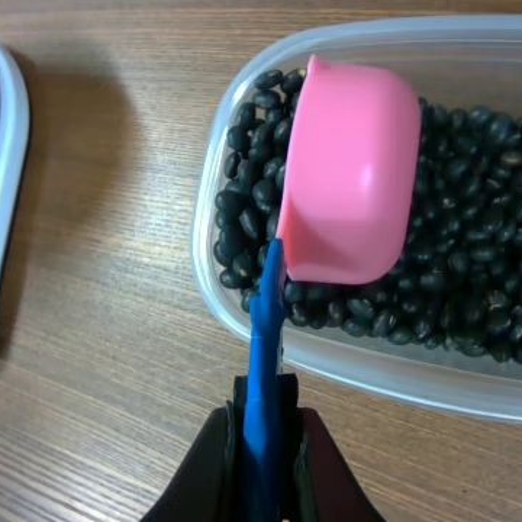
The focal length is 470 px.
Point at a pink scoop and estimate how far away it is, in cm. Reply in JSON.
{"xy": [351, 164], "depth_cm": 13.3}
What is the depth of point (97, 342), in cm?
27.4
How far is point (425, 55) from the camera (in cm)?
15.6
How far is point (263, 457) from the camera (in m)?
0.08
